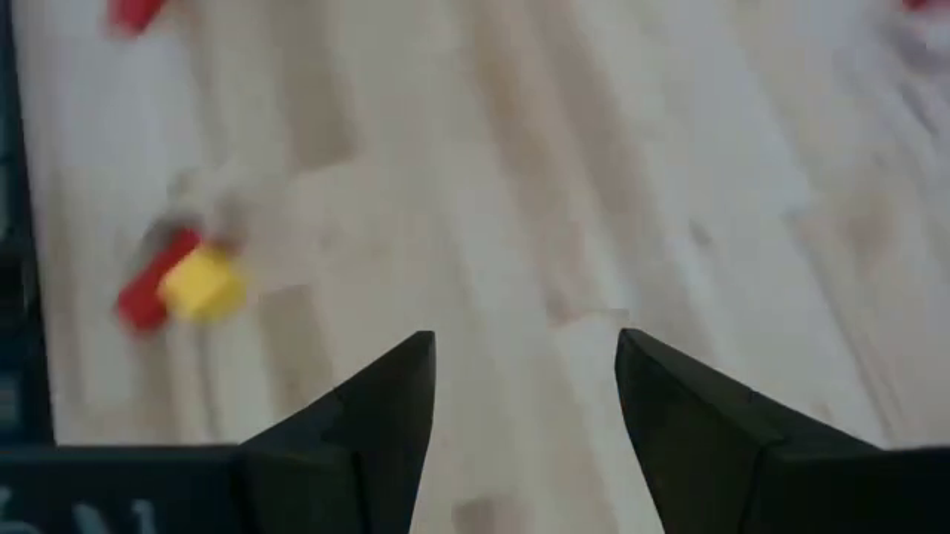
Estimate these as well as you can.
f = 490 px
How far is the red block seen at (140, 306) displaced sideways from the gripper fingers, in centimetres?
22.3 to the left
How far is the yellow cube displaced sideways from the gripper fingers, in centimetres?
17.4 to the left
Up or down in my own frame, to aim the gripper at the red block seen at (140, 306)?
down
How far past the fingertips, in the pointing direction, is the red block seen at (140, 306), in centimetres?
17.4
